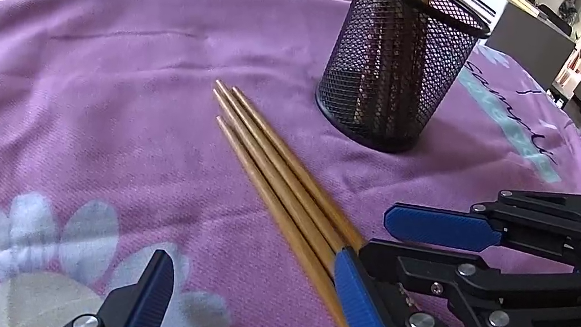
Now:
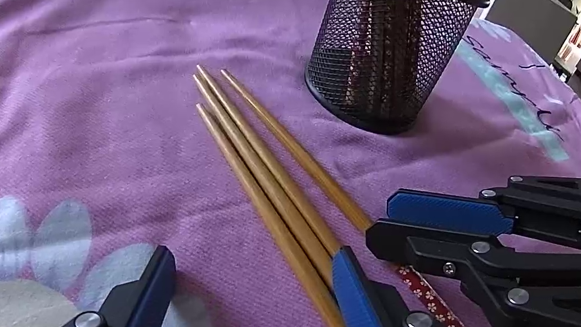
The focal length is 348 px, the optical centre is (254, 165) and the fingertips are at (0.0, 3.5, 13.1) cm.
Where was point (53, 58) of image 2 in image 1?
[77, 64]
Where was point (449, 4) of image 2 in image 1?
[453, 34]
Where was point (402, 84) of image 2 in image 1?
[406, 106]
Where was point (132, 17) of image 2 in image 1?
[152, 30]
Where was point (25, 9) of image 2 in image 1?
[47, 13]
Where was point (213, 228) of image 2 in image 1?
[233, 232]
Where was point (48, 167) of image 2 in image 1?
[75, 168]
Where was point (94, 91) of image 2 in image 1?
[118, 99]
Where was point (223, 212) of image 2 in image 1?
[242, 217]
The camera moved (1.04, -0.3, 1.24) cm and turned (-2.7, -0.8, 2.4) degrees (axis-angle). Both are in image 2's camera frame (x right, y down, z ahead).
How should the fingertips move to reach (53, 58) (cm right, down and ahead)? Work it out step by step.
Match in image 1: (77, 64)
Lens distortion: too large to triangulate
Depth ≈ 18.1 cm
Right of the camera ≈ -12.4 cm
Down from the camera ≈ -6.6 cm
From the fingertips = (right, down, depth) − fingertips = (-12.4, -6.6, 18.1) − (0.0, 3.5, 13.1) = (-12.4, -10.1, 5.0) cm
If I closed now, would that point be between the fingertips? no
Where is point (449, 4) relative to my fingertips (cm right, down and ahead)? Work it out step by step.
Match in image 1: (453, 34)
Lens distortion: too large to triangulate
Depth ≈ 12.7 cm
Right of the camera ≈ 8.9 cm
Down from the camera ≈ -7.3 cm
From the fingertips = (right, down, depth) − fingertips = (8.9, -7.3, 12.7) − (0.0, 3.5, 13.1) = (8.9, -10.8, -0.4) cm
If I closed now, would that point be between the fingertips? no
